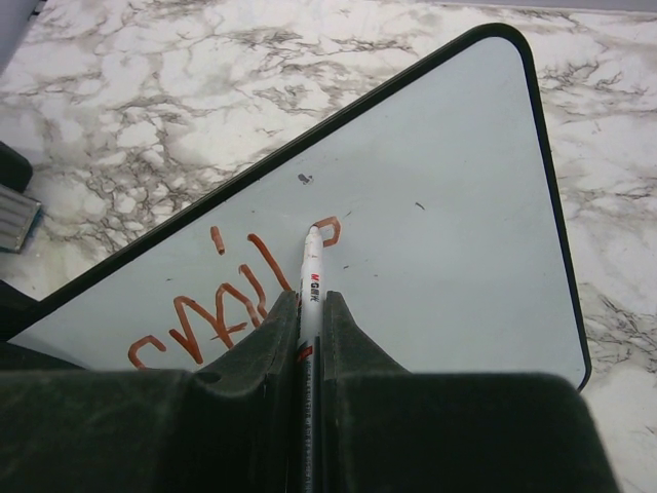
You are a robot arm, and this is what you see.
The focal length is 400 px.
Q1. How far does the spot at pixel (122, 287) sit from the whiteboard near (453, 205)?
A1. Around 15 centimetres, point to point.

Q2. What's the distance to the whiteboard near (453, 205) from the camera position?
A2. Roughly 20 centimetres.

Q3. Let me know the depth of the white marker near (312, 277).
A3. It's 15 centimetres away.

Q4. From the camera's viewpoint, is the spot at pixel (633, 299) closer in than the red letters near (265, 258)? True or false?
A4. false

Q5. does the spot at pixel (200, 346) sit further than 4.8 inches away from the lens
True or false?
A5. true

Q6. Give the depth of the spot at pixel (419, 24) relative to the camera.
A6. That's 50 centimetres.

